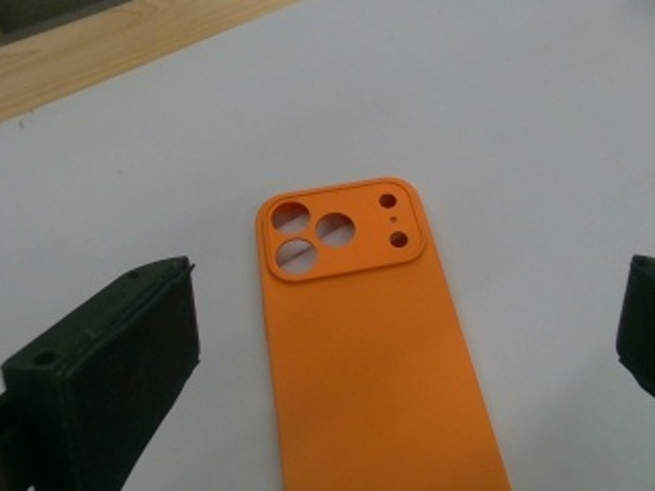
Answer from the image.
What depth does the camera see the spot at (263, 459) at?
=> 16.6 centimeters
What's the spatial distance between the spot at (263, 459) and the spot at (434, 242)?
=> 11.6 centimeters
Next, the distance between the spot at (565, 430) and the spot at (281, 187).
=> 16.3 centimeters
